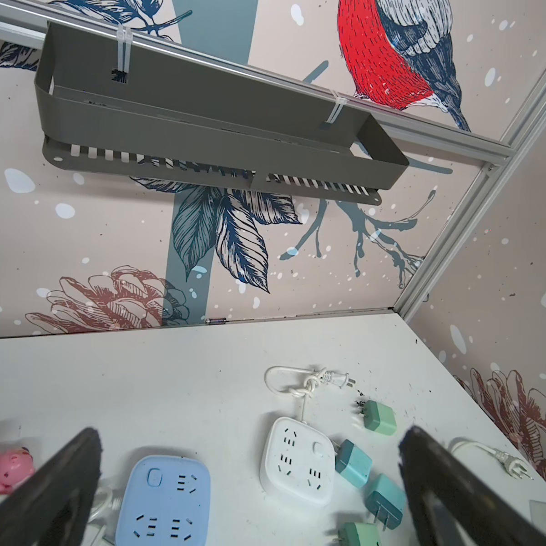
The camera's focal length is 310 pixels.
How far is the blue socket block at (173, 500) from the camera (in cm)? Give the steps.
Actual span ~ 9.9 cm
Edge pixels: (122, 500), (210, 500)
Apparent span = 210 - 122 = 88 px
Depth = focal length * actual span / apparent span = 310 * 9.9 / 88 = 34.9 cm
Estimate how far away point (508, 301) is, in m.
0.639
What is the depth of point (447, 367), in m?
0.762
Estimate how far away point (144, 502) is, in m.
0.344
